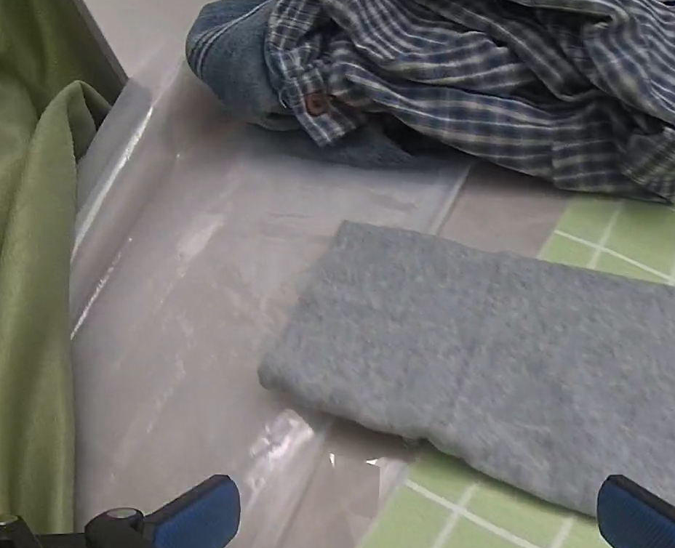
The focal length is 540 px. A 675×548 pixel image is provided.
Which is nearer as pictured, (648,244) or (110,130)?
(648,244)

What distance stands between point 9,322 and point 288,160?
0.183 m

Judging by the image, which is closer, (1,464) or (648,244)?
(1,464)

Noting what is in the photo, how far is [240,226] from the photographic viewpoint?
0.992 feet

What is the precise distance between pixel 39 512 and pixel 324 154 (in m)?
0.245

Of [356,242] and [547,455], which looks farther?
[356,242]

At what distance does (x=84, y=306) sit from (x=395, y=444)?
198 mm

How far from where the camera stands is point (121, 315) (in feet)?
0.939

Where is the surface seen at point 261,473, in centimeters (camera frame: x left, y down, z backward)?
(3.3, 8.0, -21.2)

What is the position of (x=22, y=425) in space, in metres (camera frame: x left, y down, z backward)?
(0.151, 0.064, -0.219)

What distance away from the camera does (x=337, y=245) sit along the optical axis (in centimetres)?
27.2

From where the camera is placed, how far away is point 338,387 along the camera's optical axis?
0.222 meters

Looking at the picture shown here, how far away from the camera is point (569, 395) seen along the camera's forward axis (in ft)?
0.660

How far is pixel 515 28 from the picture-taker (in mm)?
256

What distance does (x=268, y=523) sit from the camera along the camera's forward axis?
19.9cm

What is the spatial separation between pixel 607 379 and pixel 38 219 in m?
0.287

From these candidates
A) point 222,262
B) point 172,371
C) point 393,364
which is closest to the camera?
point 393,364

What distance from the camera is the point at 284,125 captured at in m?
0.316

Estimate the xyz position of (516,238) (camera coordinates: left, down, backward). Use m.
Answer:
(-0.086, -0.019, -0.257)

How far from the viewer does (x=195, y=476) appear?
8.57 inches

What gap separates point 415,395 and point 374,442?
0.083 feet

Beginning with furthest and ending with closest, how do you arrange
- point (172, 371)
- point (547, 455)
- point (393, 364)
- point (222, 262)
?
point (222, 262), point (172, 371), point (393, 364), point (547, 455)

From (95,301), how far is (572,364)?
256 mm
